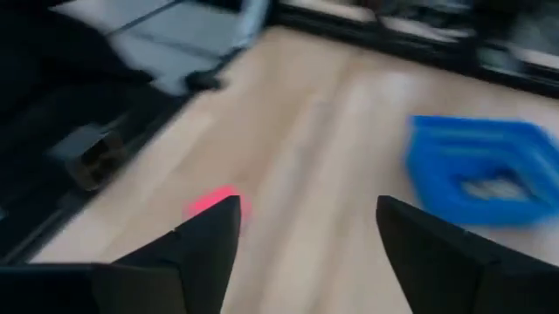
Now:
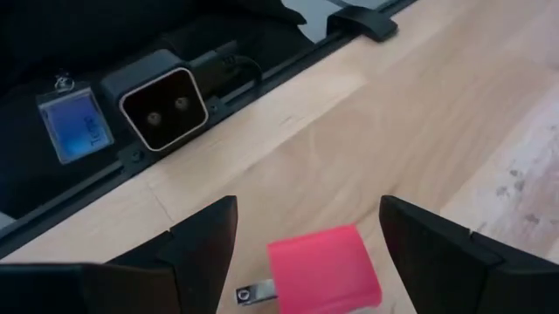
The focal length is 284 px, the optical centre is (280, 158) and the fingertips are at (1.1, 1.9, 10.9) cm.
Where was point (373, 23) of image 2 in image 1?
[211, 82]
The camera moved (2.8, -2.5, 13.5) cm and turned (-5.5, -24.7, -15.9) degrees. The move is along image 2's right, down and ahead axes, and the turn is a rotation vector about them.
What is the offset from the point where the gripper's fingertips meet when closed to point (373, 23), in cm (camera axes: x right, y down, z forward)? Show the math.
In image 1: (211, 82)
Lens distortion: small
With the camera's turn undone = (211, 82) rotated by (5.5, 24.7, 15.9) degrees = (362, 52)
Parallax in y = 52 − 23 = 29 px
Pixels from centre = 52 − 158 = -106 px
Depth = (focal length × move down − pixels from centre × move ahead) / parallax = (284 × (-2.5) − (-106) × 13.5) / 29 = (-710 − (-1431)) / 29 = 721 / 29 = 24.9 cm
Right of the camera = (x − centre x) × depth / focal length = (373 − 280) × 24.9 / 284 = 8.2 cm
Down from the camera = (y − centre y) × depth / focal length = (23 − 158) × 24.9 / 284 = -11.8 cm
From the fingertips = (right, down, depth) − fingertips = (8.2, -11.8, 24.9) − (1.1, 1.9, 10.9) = (7.1, -13.7, 14.0) cm
Between the fingers? no
